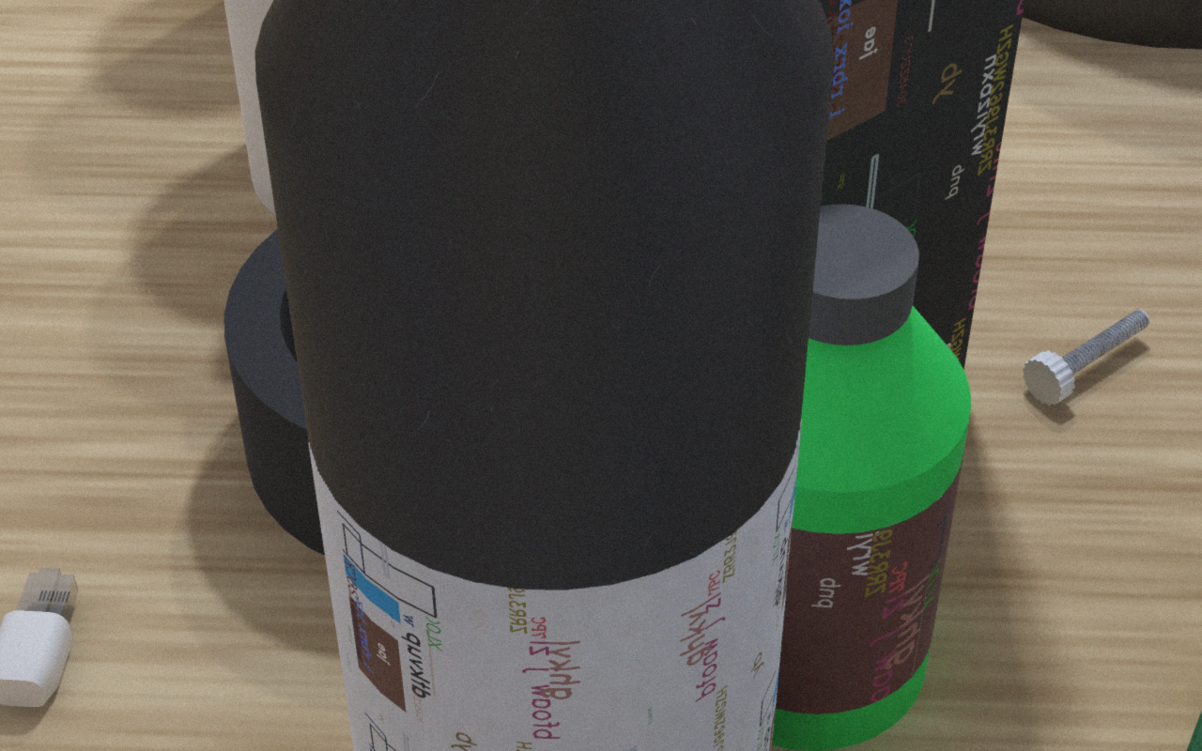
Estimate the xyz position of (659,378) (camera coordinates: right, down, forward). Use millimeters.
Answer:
(9, 0, 313)

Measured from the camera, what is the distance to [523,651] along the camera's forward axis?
35.4 centimetres

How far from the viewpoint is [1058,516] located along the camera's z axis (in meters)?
0.560

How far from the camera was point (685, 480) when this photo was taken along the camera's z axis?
332mm

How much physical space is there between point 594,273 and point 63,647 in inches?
10.76

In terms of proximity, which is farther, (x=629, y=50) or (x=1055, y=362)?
(x=1055, y=362)

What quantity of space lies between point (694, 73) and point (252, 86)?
0.353 m

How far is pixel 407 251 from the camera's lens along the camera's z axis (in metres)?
0.296

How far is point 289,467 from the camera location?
0.534 meters

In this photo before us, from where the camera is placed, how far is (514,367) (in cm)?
30.7

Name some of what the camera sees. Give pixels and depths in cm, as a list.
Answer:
- plug (37, 638): 51.4 cm

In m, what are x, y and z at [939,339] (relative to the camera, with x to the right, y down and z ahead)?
(0.075, -0.008, 0.461)

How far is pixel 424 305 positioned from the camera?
0.992ft

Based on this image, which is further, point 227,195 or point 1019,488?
point 227,195

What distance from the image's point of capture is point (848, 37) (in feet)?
1.536

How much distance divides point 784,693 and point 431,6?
0.829 ft

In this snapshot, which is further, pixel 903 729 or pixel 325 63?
pixel 903 729

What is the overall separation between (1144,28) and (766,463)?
413 mm
